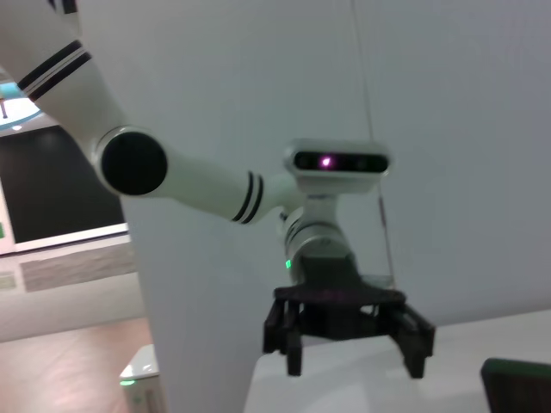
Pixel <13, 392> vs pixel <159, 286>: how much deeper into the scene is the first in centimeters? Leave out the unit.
136
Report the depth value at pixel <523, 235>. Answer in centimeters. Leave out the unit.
81
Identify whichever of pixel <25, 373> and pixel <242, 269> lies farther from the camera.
pixel <25, 373>
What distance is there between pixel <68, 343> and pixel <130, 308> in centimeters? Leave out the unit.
35
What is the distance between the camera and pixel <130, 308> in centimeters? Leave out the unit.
290
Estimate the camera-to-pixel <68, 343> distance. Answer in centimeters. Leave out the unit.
272
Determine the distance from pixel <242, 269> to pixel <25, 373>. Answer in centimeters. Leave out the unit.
202
